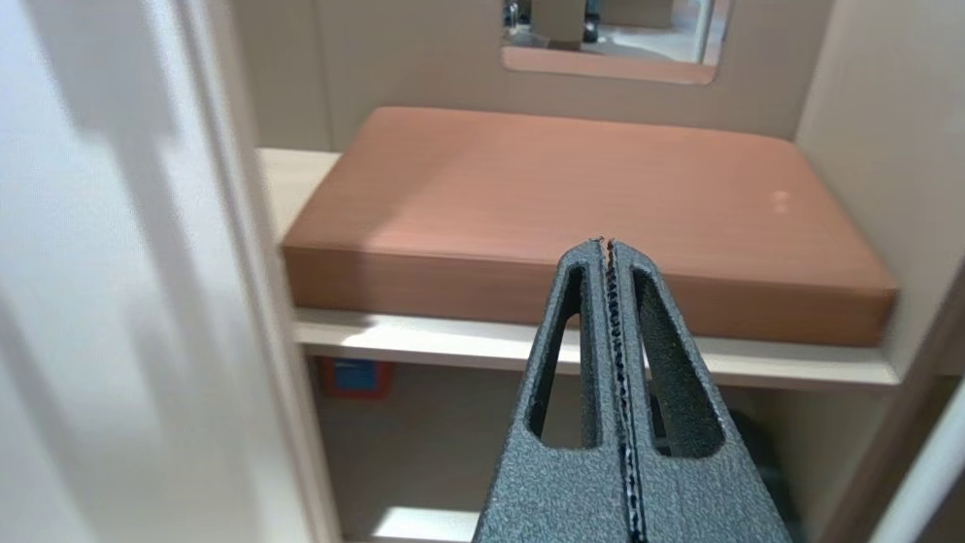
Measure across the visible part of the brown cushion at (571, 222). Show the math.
Actual size: about 66.8 cm
Endpoints: (306, 203), (868, 244)
Size in pixels = sqrt((868 - 306)^2 + (244 - 203)^2) = 563 px
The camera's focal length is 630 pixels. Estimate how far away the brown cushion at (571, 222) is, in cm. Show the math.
Depth = focal length * actual size / size in pixels = 630 * 66.8 / 563 = 74.7 cm
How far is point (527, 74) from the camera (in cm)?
98.7
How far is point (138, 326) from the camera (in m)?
0.539
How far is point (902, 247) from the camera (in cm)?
68.7
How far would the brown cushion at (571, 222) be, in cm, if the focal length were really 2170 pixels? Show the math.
Depth = focal length * actual size / size in pixels = 2170 * 66.8 / 563 = 257.5 cm
